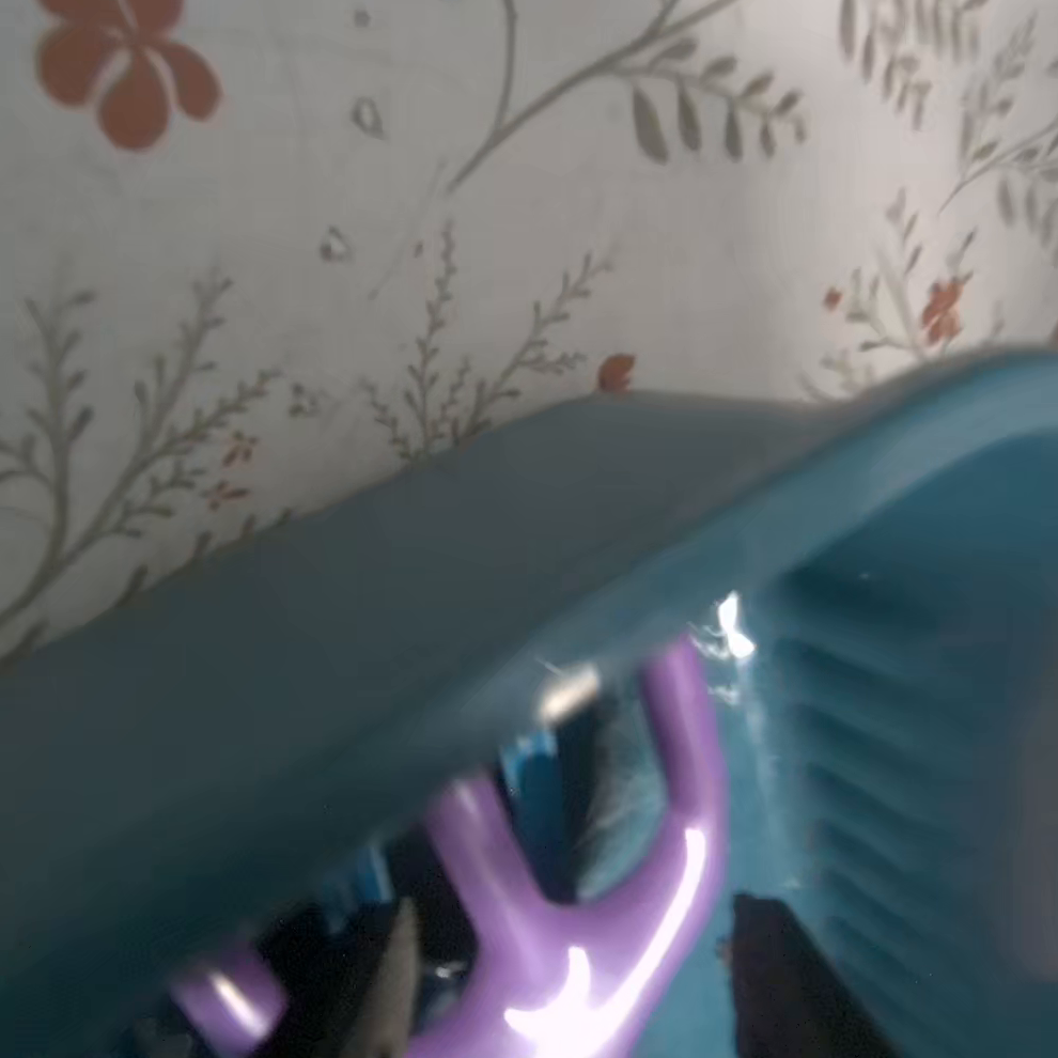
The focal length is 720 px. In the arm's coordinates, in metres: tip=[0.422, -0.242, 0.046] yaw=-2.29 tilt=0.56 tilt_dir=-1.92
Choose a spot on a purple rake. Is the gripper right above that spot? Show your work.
Purple rake: pixel (568, 1012)
Spot straight below the gripper: (510, 866)
Offset right in the picture ≈ 0.007 m
Offset up in the picture ≈ -0.026 m
Picture right, in the arm's axes = (cos(yaw), sin(yaw)) = (cos(-2.29), sin(-2.29)) = (-0.659, -0.752)
Picture up, in the arm's axes = (-sin(yaw), cos(yaw)) = (0.752, -0.659)
Move = offset right * picture right + offset up * picture up = 0.007 * (-0.659, -0.752) + (-0.026) * (0.752, -0.659) = (-0.024, 0.012) m
Target = tip + move = (0.422, -0.242) + (-0.024, 0.012) = (0.398, -0.230) m
Length of the move = sqrt((-0.024)^2 + 0.012^2) = 0.027 m
Lined up (within 0.02 m)? 0.027 >= 0.02, so no
